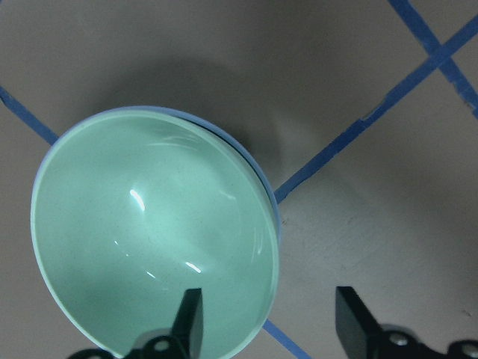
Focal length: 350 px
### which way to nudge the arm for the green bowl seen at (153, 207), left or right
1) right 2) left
2

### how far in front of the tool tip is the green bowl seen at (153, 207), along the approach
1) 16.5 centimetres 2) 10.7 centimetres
2

